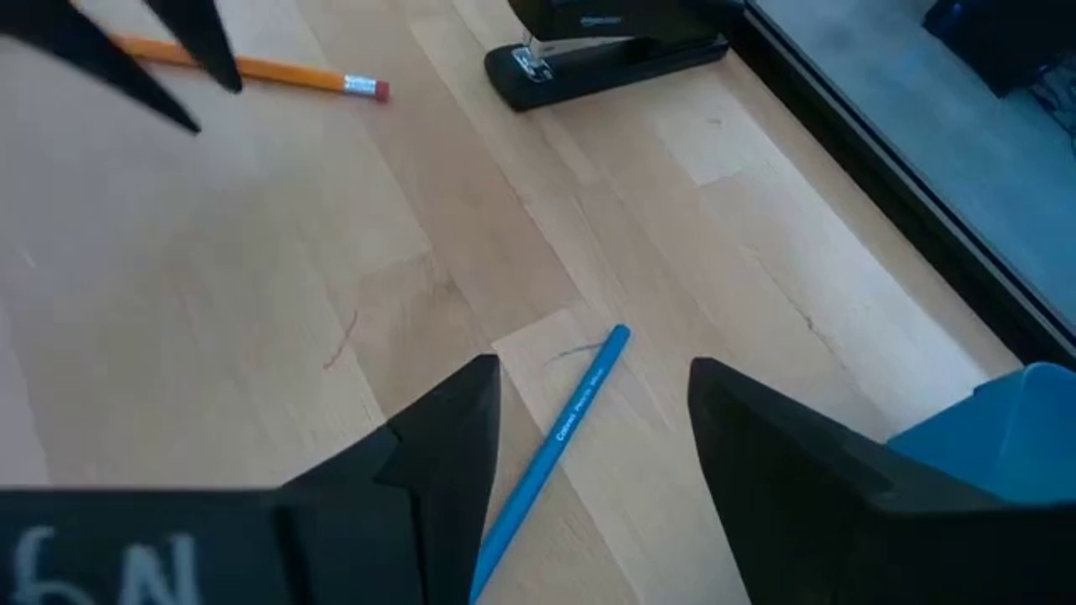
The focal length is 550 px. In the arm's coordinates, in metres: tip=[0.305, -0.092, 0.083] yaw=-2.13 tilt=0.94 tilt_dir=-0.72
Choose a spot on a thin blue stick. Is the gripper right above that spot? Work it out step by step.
Thin blue stick: pixel (516, 505)
Spot straight below the gripper: (515, 492)
Offset right in the image ≈ 0.001 m
Offset up in the image ≈ -0.004 m
Image right, in the arm's axes = (cos(yaw), sin(yaw)) = (cos(-2.13), sin(-2.13)) = (-0.531, -0.848)
Image up, in the arm's axes = (-sin(yaw), cos(yaw)) = (0.848, -0.531)
Move = offset right · image right + offset up · image up = 0.001 · (-0.531, -0.848) + (-0.004) · (0.848, -0.531) = (-0.004, 0.001) m
New position = tip + move = (0.305, -0.092) + (-0.004, 0.001) = (0.301, -0.091) m
Distance to move = √((-0.004)² + 0.001²) = 0.004 m
Lined up (within 0.02 m)? 0.004 < 0.02, so yes
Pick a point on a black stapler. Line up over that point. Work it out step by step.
Black stapler: pixel (580, 32)
Spot straight below the gripper: (515, 492)
Offset right in the image ≈ 0.018 m
Offset up in the image ≈ 0.194 m
Image right, in the arm's axes = (cos(yaw), sin(yaw)) = (cos(-2.13), sin(-2.13)) = (-0.531, -0.848)
Image up, in the arm's axes = (-sin(yaw), cos(yaw)) = (0.848, -0.531)
Move = offset right · image right + offset up · image up = 0.018 · (-0.531, -0.848) + 0.194 · (0.848, -0.531) = (0.155, -0.118) m
New position = tip + move = (0.305, -0.092) + (0.155, -0.118) = (0.460, -0.210) m
Distance to move = √(0.155² + (-0.118)²) = 0.195 m
Lined up already (within 0.02 m)? 0.195 ≥ 0.02, so no
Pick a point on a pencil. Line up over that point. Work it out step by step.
Pencil: pixel (158, 51)
Spot straight below the gripper: (515, 492)
Offset right in the image ≈ -0.166 m
Offset up in the image ≈ 0.176 m
Image right, in the arm's axes = (cos(yaw), sin(yaw)) = (cos(-2.13), sin(-2.13)) = (-0.531, -0.848)
Image up, in the arm's axes = (-sin(yaw), cos(yaw)) = (0.848, -0.531)
Move = offset right · image right + offset up · image up = -0.166 · (-0.531, -0.848) + 0.176 · (0.848, -0.531) = (0.237, 0.047) m
New position = tip + move = (0.305, -0.092) + (0.237, 0.047) = (0.542, -0.045) m
Distance to move = √(0.237² + 0.047²) = 0.242 m
Lined up already (within 0.02 m)? 0.242 ≥ 0.02, so no
